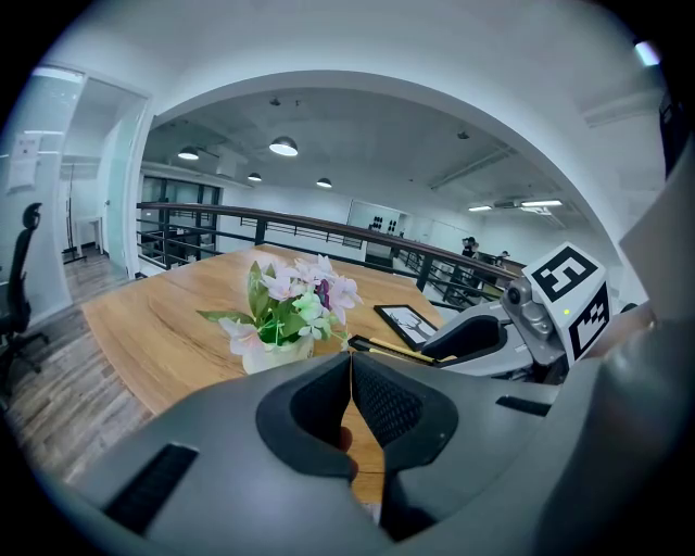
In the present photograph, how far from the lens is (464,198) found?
15.920 ft

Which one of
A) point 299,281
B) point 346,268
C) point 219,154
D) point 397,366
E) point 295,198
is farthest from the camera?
point 295,198

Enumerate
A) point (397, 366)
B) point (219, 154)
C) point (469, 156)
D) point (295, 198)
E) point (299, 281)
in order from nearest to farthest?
point (397, 366) < point (299, 281) < point (469, 156) < point (219, 154) < point (295, 198)

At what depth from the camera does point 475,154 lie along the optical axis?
2.669 meters

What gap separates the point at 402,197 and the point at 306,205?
3.430m

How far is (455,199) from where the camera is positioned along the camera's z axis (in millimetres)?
4923

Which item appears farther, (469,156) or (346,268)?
(469,156)

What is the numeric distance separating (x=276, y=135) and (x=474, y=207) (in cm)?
685.0

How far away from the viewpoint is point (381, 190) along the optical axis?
5.132 metres

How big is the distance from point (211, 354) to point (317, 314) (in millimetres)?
229

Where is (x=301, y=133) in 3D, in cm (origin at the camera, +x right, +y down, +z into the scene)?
(-117.1, -359.4, 325.3)

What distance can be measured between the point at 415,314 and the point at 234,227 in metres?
7.346

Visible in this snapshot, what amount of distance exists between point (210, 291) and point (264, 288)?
0.343 m

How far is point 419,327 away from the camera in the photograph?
46.9cm

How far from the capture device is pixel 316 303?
7.33 inches

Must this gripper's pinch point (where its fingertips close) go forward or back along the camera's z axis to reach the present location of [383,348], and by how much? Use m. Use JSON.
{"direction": "forward", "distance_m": 0.044}

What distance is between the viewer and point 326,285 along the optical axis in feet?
0.653

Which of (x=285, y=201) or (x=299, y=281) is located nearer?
(x=299, y=281)

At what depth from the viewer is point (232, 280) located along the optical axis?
19.13 inches

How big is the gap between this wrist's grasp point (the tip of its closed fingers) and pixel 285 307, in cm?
13.3

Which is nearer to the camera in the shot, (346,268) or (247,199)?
(346,268)

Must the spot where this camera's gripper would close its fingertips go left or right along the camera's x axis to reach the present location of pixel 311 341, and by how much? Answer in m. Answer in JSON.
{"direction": "left", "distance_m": 0.068}

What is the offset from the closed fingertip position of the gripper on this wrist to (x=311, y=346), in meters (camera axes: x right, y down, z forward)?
(-0.069, 0.065, 0.144)

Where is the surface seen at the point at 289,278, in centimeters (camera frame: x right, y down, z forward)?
(-8.1, 0.4, 21.9)

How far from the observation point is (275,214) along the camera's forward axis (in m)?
1.104

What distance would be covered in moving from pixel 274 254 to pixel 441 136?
13.301ft

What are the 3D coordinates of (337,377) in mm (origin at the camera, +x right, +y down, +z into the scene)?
(-6, 59, 86)
